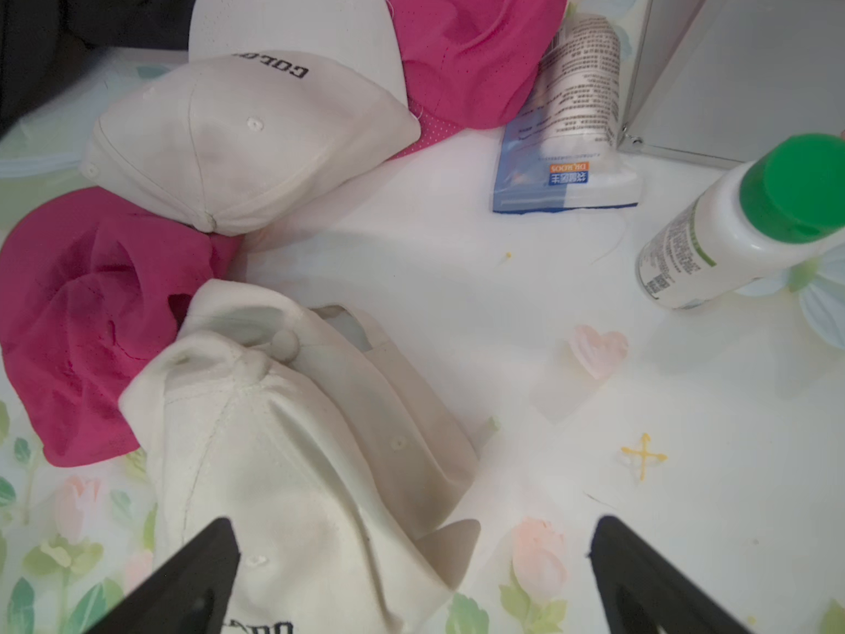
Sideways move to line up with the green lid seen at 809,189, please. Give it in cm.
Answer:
right by 15.9 centimetres
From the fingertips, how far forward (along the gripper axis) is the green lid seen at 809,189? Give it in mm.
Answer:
approximately 94 millimetres
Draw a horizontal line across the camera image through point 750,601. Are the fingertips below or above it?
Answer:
above
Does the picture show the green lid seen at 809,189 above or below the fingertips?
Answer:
above
